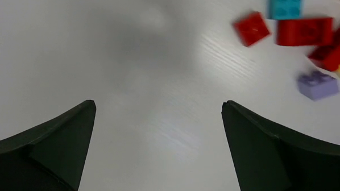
**Are the gripper fingertips closer than 7 in to the lavender brick @ [317, 85]? (Y/N)**
N.

